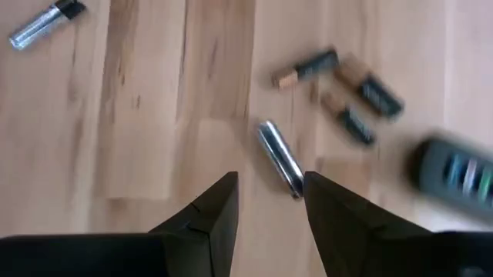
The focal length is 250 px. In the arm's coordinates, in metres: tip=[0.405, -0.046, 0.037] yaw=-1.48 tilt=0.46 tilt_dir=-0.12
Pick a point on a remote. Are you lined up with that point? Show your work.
Remote: pixel (454, 173)
Where the gripper would land: (260, 175)
Error right in the picture: about 0.114 m
Error up in the picture: about 0.001 m
Picture right, in the arm's axes = (cos(yaw), sin(yaw)) = (cos(-1.48), sin(-1.48)) = (0.091, -0.996)
Picture up, in the arm's axes = (-sin(yaw), cos(yaw)) = (0.996, 0.091)
Move = error right * picture right + error up * picture up = 0.114 * (0.091, -0.996) + 0.001 * (0.996, 0.091) = (0.011, -0.113) m
New position = tip + move = (0.405, -0.046) + (0.011, -0.113) = (0.416, -0.159) m
Distance to move = sqrt(0.011^2 + (-0.113)^2) = 0.114 m
Lined up (within 0.02 m)? 0.114 >= 0.02, so no
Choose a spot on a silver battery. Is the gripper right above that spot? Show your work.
Silver battery: pixel (279, 158)
Where the gripper would land: (260, 175)
Error right in the picture: about 0.011 m
Error up in the picture: about 0.010 m
Picture right, in the arm's axes = (cos(yaw), sin(yaw)) = (cos(-1.48), sin(-1.48)) = (0.091, -0.996)
Picture up, in the arm's axes = (-sin(yaw), cos(yaw)) = (0.996, 0.091)
Move = error right * picture right + error up * picture up = 0.011 * (0.091, -0.996) + 0.010 * (0.996, 0.091) = (0.011, -0.010) m
New position = tip + move = (0.405, -0.046) + (0.011, -0.010) = (0.416, -0.056) m
Distance to move = sqrt(0.011^2 + (-0.010)^2) = 0.015 m
Lined up (within 0.02 m)? 0.015 < 0.02, so yes
